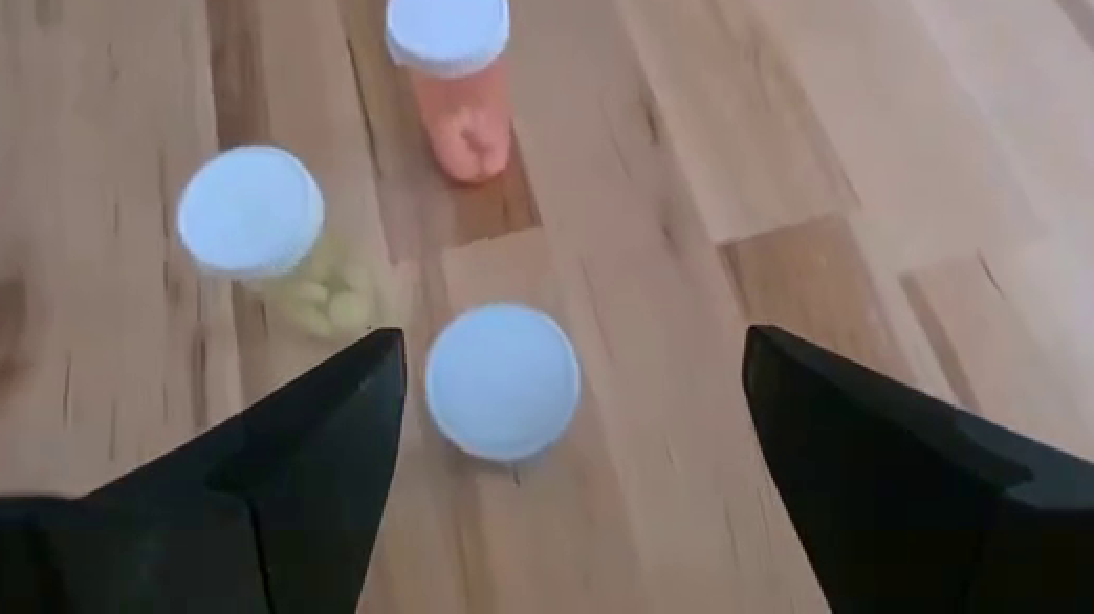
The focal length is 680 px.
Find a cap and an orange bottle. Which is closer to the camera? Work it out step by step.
Cap: at (501, 369), depth ~ 11.3 cm
Orange bottle: at (447, 17), depth ~ 14.1 cm
Depths: 11.3 < 14.1
Answer: cap
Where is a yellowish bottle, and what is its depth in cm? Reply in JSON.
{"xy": [256, 237], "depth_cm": 12.3}
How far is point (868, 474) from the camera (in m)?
0.073
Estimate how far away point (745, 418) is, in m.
0.166
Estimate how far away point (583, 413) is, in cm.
16.7
